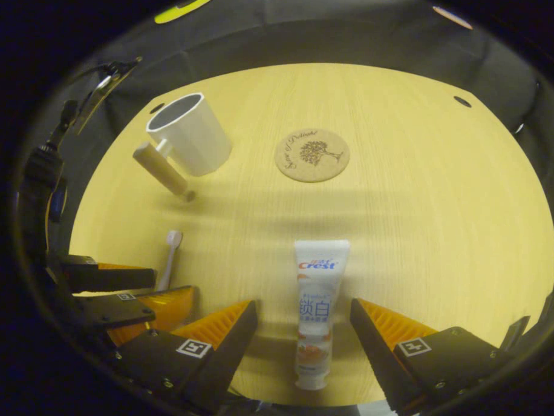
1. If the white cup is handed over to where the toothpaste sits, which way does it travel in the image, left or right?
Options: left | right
right
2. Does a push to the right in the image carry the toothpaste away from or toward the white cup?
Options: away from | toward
away from
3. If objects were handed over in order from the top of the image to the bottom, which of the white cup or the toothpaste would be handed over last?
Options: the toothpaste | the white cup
the toothpaste
